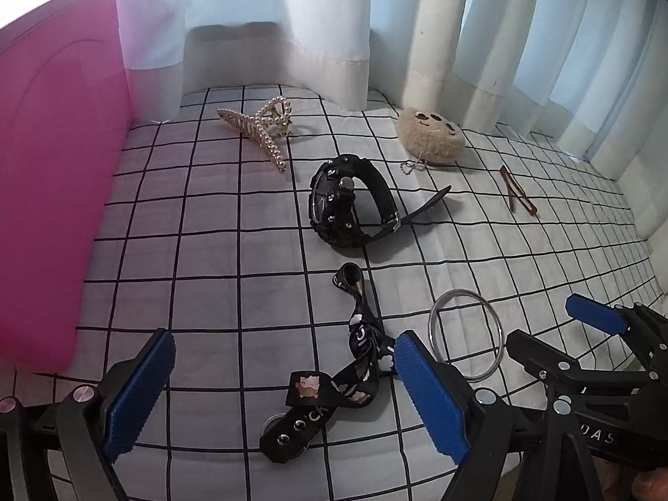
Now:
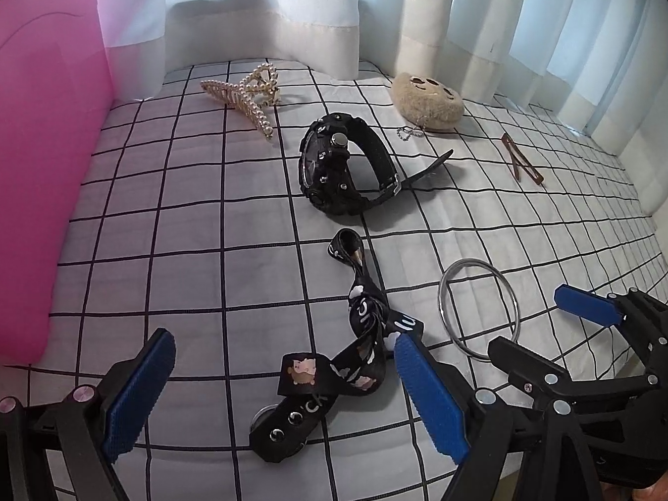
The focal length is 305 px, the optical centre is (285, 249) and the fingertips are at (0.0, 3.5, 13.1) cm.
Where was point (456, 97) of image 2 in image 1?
[457, 133]
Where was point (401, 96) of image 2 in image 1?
[405, 132]
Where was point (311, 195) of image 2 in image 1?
[320, 231]
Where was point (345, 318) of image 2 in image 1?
[345, 342]
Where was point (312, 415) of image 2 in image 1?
[314, 423]
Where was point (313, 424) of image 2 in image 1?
[315, 431]
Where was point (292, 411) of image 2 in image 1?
[297, 419]
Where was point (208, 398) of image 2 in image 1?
[224, 407]
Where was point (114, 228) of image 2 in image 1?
[137, 250]
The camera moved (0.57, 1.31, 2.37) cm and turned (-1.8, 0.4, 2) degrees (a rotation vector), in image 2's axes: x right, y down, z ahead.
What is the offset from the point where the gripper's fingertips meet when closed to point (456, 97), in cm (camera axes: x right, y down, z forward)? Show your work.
Same point in image 1: (457, 133)
Lens distortion: too large to triangulate
Estimated depth ≈ 23.4 cm
Right of the camera ≈ 16.5 cm
Down from the camera ≈ -14.6 cm
From the fingertips = (right, down, depth) - fingertips = (16.5, -14.6, 23.4) - (0.0, 3.5, 13.1) = (16.5, -18.1, 10.3) cm
Would closing now pinch that exact spot? no
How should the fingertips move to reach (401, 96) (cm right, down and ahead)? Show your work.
Same point in image 1: (405, 132)
Lens distortion: too large to triangulate
Estimated depth ≈ 24.0 cm
Right of the camera ≈ 10.7 cm
Down from the camera ≈ -13.9 cm
From the fingertips = (right, down, depth) - fingertips = (10.7, -13.9, 24.0) - (0.0, 3.5, 13.1) = (10.7, -17.4, 10.9) cm
Would closing now pinch that exact spot? no
